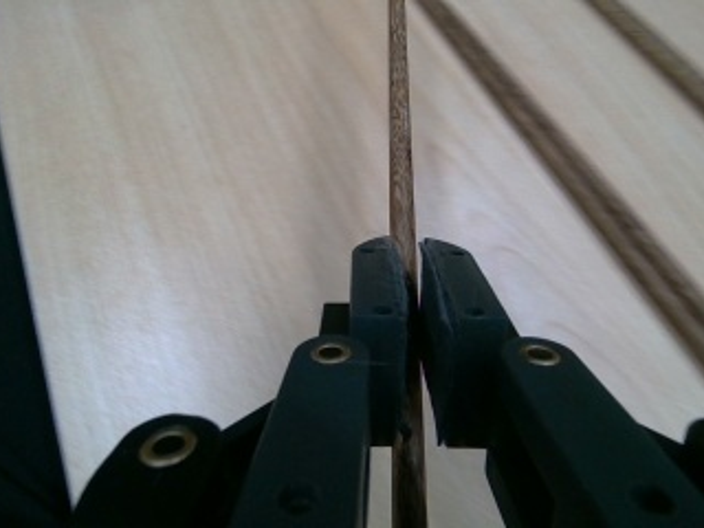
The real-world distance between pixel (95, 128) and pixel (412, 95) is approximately 12 centimetres.
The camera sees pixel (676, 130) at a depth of 18 centimetres.
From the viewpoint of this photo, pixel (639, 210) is 17 centimetres away.
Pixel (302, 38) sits 20 centimetres from the camera.
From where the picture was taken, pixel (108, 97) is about 18 centimetres away.
